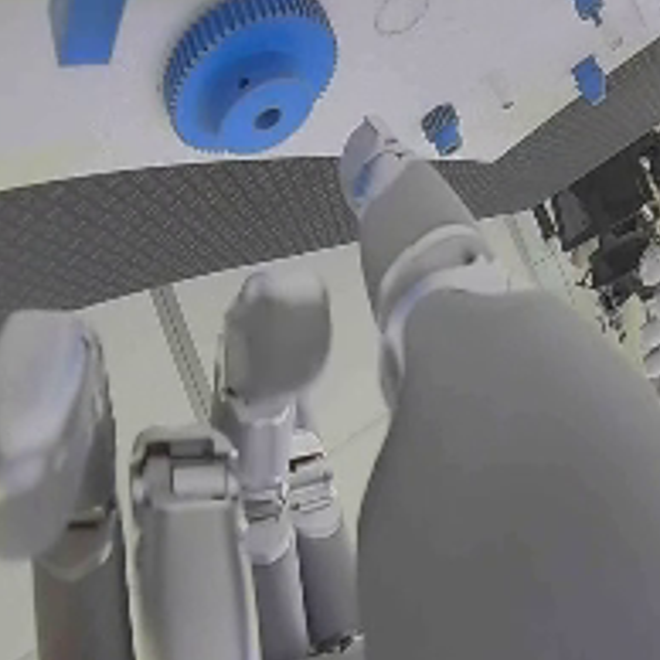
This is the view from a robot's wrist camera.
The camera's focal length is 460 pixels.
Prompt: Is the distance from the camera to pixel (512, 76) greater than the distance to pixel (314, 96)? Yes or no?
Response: yes

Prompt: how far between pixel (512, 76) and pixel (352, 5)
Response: The distance is about 15.2 centimeters.

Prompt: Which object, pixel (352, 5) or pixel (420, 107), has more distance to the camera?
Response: Pixel (420, 107) is the more distant one.

